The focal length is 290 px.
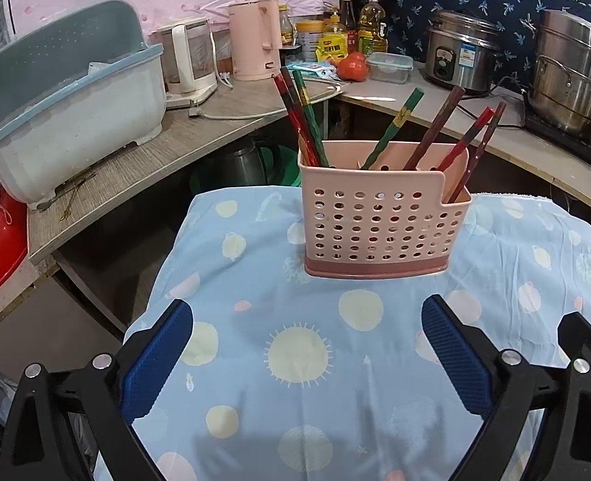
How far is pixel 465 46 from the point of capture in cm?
59.5

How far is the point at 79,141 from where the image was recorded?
1.243ft

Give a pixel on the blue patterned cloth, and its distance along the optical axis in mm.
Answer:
(305, 403), 243 mm

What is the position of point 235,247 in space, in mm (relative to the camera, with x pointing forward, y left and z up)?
(369, 77, -10)

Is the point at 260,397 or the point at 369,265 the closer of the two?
the point at 260,397

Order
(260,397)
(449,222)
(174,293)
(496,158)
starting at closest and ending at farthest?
(260,397) < (449,222) < (174,293) < (496,158)

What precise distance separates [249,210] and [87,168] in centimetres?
36.7

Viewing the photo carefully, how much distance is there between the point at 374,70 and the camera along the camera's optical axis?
2.475ft

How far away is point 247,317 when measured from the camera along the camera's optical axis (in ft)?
1.00

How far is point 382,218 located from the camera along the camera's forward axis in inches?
10.90

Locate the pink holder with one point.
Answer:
(386, 215)

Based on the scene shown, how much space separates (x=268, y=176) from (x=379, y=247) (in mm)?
594

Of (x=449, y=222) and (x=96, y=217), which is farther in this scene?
(x=96, y=217)

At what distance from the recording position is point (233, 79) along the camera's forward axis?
0.76 meters

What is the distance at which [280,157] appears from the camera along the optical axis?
81.4 centimetres

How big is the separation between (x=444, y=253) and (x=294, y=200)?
0.732 ft

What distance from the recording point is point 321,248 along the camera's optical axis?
0.32 m

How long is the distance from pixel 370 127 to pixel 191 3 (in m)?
0.67

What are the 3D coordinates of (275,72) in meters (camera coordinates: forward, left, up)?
(0.752, 0.064, 0.493)
